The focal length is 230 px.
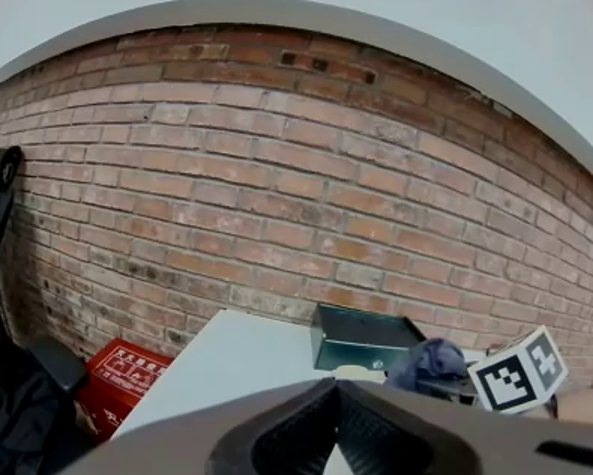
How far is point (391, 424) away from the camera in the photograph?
0.05 metres

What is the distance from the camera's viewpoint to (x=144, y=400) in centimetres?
25.1

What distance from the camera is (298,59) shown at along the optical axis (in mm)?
481

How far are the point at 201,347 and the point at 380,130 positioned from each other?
1.959 ft

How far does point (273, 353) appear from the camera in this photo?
0.43 metres

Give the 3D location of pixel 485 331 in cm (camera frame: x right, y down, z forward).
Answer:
(56.2, 27.3, 49.8)

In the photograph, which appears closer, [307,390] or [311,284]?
[307,390]

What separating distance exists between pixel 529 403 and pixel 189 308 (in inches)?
27.36

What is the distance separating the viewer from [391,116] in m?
0.47

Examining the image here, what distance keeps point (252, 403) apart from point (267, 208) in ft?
1.56

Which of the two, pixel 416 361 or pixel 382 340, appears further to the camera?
pixel 382 340

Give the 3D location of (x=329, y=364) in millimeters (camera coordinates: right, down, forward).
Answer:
(58, 243, 390)

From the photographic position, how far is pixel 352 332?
0.42m

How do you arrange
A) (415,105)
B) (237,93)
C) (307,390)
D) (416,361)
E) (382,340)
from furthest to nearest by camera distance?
(237,93), (415,105), (382,340), (416,361), (307,390)

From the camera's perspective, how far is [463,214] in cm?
47.6

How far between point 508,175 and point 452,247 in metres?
0.26

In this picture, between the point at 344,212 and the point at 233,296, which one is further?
the point at 233,296

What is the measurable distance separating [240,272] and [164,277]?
0.736 feet

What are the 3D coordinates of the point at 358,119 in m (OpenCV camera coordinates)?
(0.132, -0.273, 0.483)

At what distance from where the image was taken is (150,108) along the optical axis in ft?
1.75

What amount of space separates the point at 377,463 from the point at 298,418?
3.6cm

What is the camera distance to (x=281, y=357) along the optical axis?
0.42 metres

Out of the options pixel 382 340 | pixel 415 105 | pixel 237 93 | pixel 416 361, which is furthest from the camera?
pixel 237 93
